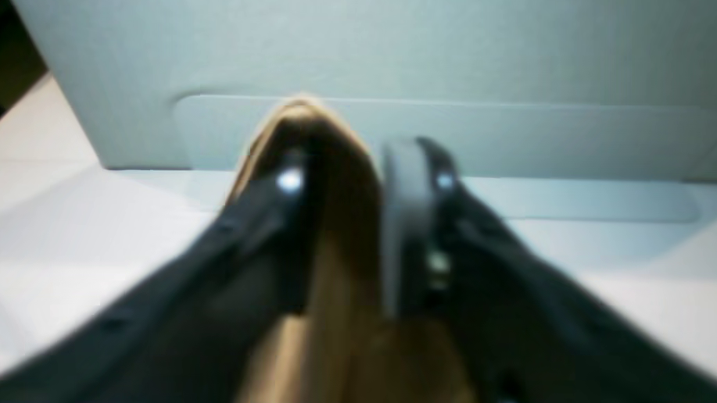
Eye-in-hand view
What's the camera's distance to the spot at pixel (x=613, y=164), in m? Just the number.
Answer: 0.477
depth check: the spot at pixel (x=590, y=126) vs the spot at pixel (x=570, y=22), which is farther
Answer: spot at pixel (x=590, y=126)
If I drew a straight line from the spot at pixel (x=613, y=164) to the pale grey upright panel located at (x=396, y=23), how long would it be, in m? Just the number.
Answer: 0.302
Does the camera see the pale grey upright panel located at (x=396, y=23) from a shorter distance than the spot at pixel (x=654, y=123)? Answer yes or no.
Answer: Yes.
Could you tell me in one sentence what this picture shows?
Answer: Dark gripper fingers reach in from the bottom around a blurry tan-brown object with a curved top, on a white surface in front of a pale grey-green panel.
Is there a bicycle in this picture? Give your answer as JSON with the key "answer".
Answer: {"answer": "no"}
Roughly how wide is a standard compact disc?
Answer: About 12 centimetres
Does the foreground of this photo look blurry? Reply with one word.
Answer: Yes
